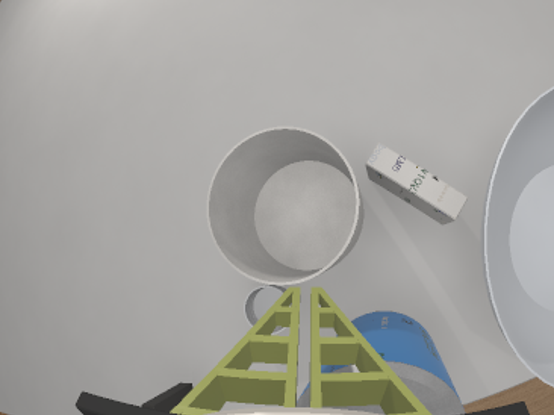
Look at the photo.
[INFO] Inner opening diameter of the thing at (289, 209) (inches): 3.1
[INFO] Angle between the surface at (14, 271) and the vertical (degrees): 90
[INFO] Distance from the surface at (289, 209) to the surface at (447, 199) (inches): 4.3
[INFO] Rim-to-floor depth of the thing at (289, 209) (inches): 2.5
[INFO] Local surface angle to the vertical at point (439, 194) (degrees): 90
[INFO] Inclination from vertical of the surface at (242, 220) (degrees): 2
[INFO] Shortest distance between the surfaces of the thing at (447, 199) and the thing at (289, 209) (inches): 0.3
